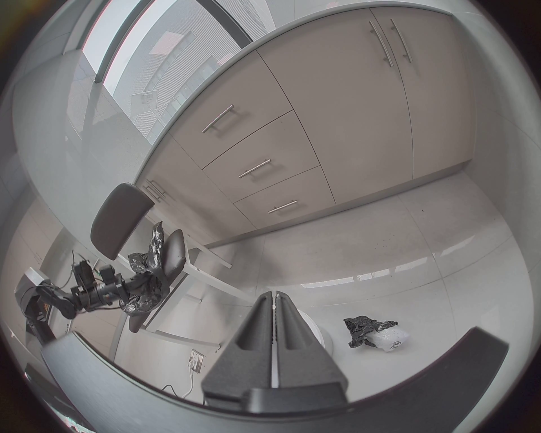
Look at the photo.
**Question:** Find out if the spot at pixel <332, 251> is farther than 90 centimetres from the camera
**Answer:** No.

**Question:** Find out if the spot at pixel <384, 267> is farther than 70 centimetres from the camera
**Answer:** No.

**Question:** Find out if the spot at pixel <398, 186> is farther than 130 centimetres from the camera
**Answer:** No.

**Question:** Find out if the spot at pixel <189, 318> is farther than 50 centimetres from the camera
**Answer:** Yes.

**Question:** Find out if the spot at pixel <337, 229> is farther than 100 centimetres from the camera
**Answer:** No.

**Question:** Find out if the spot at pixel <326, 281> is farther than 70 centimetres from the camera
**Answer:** No.

